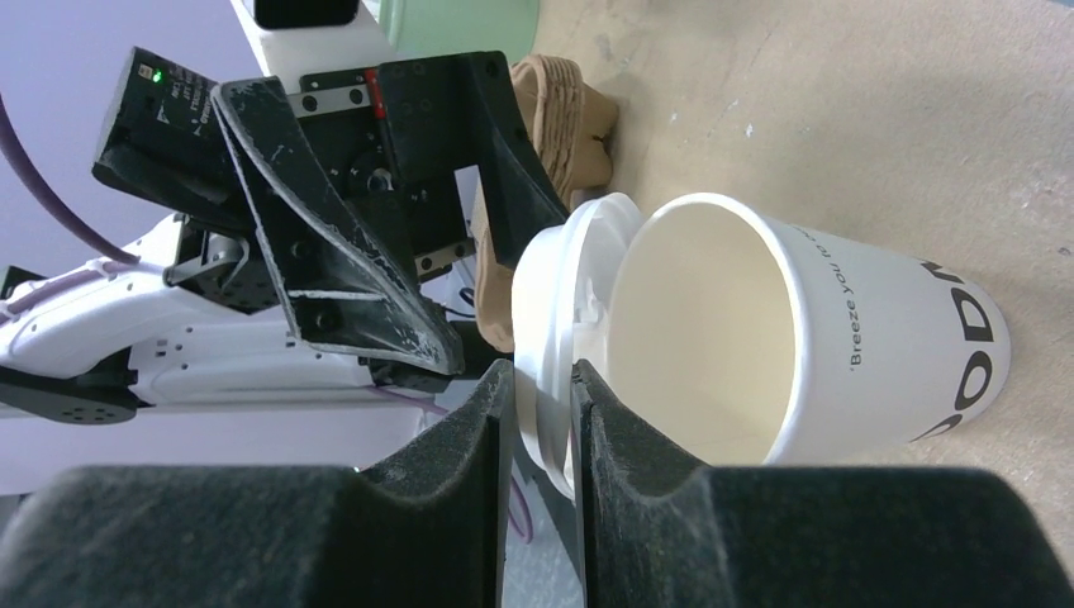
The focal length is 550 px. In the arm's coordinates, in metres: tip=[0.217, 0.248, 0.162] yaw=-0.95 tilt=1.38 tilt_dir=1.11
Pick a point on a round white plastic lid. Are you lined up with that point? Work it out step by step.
Round white plastic lid: at (545, 317)
Spot straight below the gripper: (911, 376)
Offset right in the image ≈ 0.010 m (measured parallel to the ground, though from here the point appears left of the landing spot)
Offset up in the image ≈ 0.012 m
Image right, in the arm's axes = (cos(yaw), sin(yaw)) = (cos(-0.95), sin(-0.95)) = (0.582, -0.813)
Image up, in the arm's axes = (-sin(yaw), cos(yaw)) = (0.813, 0.582)
Move = offset right × image right + offset up × image up = 0.010 × (0.582, -0.813) + 0.012 × (0.813, 0.582) = (0.016, -0.001) m
Goal = tip + move = (0.217, 0.248) + (0.016, -0.001) = (0.233, 0.247) m
Distance to move = √(0.016² + (-0.001)²) = 0.016 m
Lined up (within 0.02 m)? 0.016 < 0.02, so yes
